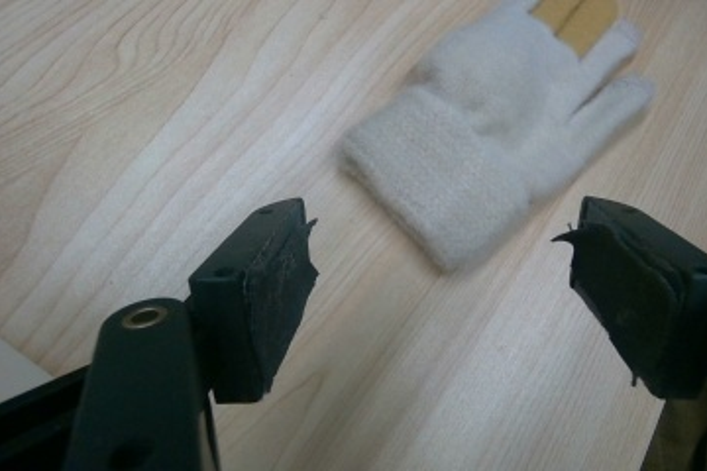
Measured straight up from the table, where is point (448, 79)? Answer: approximately 0.027 m
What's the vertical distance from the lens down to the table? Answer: approximately 0.169 m
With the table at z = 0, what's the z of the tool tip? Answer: approximately 0.073 m
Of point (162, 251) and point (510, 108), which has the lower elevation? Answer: point (162, 251)
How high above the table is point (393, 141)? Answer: approximately 0.018 m
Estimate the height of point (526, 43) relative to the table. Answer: approximately 0.024 m
